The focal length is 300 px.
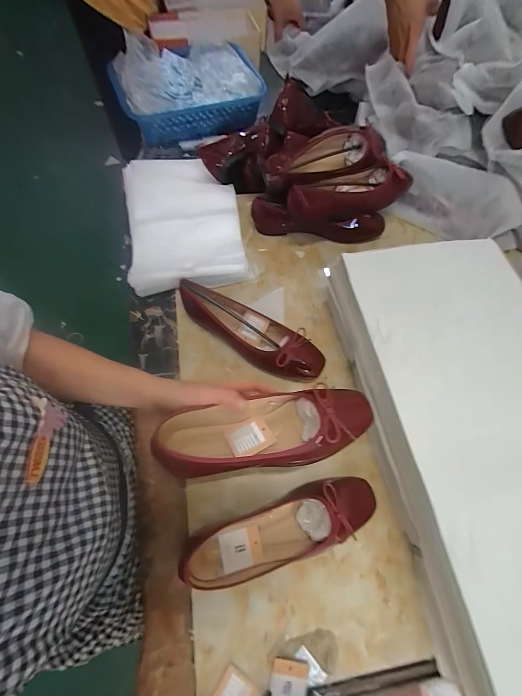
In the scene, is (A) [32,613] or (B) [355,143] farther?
(B) [355,143]

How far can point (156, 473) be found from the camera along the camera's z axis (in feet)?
1.43

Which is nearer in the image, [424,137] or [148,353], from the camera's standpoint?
[148,353]

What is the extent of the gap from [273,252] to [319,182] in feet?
0.48

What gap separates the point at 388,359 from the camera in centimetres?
39.8

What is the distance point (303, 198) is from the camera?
531mm

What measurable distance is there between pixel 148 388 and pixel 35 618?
0.21m

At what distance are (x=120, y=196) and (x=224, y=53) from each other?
162.0cm

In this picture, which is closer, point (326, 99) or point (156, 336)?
point (156, 336)

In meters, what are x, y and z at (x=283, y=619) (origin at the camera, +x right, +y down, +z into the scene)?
(0.029, 0.339, 0.368)

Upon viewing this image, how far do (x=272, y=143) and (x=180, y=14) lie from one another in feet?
2.12

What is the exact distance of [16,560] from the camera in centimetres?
21.8

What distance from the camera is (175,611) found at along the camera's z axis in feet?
1.22

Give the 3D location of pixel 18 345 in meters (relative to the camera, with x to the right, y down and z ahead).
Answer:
(-0.272, -0.003, 0.340)

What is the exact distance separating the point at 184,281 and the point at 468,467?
0.46 m

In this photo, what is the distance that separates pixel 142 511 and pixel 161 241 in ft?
1.47

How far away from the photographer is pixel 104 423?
18.71 inches

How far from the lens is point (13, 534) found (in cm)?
22.1

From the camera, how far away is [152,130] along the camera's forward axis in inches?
27.81

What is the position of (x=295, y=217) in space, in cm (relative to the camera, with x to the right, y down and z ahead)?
(6.7, -25.1, 57.8)

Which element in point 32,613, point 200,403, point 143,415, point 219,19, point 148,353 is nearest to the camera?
point 32,613

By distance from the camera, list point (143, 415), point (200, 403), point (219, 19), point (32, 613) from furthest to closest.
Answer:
point (219, 19) > point (143, 415) > point (200, 403) > point (32, 613)

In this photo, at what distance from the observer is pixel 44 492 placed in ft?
0.83
